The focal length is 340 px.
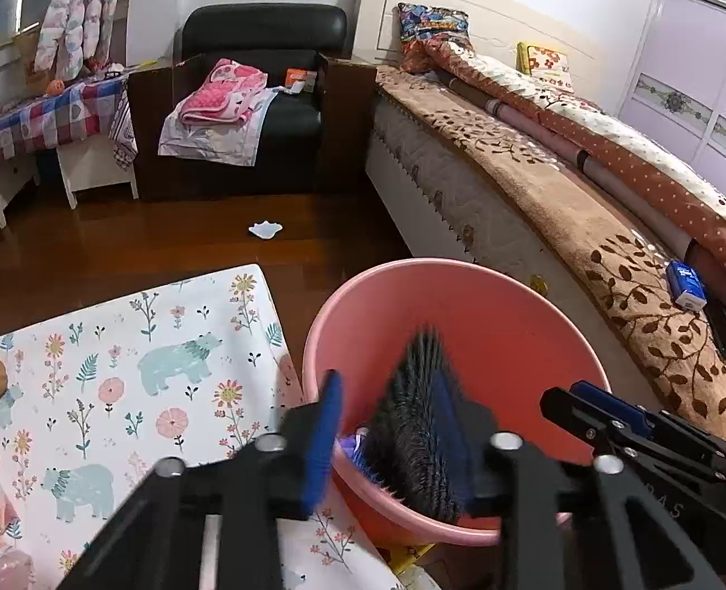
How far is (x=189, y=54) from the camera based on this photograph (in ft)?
3.757

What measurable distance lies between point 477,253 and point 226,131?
0.893m

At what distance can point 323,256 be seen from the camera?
1.056m

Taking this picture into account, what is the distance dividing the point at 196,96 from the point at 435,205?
90.0cm

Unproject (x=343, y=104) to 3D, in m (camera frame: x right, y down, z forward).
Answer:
(-0.079, -0.665, 1.074)

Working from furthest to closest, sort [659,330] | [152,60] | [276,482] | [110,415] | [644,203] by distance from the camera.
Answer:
[152,60] > [644,203] > [659,330] > [110,415] > [276,482]

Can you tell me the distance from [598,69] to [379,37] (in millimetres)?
1635

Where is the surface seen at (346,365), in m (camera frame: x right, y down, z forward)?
(-0.013, 0.053, 0.257)

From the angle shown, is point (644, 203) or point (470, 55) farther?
point (470, 55)

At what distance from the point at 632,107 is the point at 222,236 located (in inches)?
119.12

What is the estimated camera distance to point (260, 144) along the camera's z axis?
109.0cm

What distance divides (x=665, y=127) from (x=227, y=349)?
3.006 meters

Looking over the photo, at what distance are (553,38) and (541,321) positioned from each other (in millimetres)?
2216

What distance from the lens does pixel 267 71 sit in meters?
1.217

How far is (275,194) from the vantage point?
1265 mm

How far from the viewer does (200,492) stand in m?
0.066

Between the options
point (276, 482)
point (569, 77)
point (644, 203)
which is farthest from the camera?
point (569, 77)

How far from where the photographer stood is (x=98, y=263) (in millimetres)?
905

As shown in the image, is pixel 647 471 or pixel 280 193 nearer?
pixel 647 471

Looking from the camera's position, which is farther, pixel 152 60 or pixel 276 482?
pixel 152 60

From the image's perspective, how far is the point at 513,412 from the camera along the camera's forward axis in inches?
11.71

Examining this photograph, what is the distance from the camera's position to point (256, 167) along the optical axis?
3.786ft

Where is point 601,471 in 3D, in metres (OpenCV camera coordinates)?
(0.056, 0.043, 0.060)
